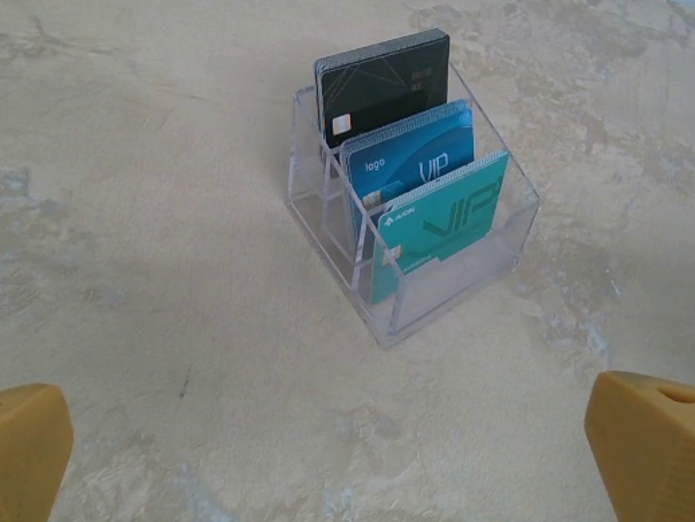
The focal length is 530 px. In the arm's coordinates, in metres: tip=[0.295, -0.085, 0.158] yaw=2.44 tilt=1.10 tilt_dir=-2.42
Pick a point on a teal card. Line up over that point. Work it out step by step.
Teal card: at (438, 219)
Spot straight below the gripper: (221, 498)
Offset right in the picture ≈ 0.088 m
Offset up in the picture ≈ 0.122 m
Picture right, in the arm's axes = (cos(yaw), sin(yaw)) = (cos(2.44), sin(2.44)) = (-0.764, 0.645)
Picture up, in the arm's axes = (-sin(yaw), cos(yaw)) = (-0.645, -0.764)
Move = offset right * picture right + offset up * picture up = 0.088 * (-0.764, 0.645) + 0.122 * (-0.645, -0.764) = (-0.146, -0.036) m
New position = tip + move = (0.295, -0.085) + (-0.146, -0.036) = (0.149, -0.121) m
Distance to move = sqrt((-0.146)^2 + (-0.036)^2) = 0.150 m
Lined up before moving (within 0.02 m)? 0.150 >= 0.02, so no
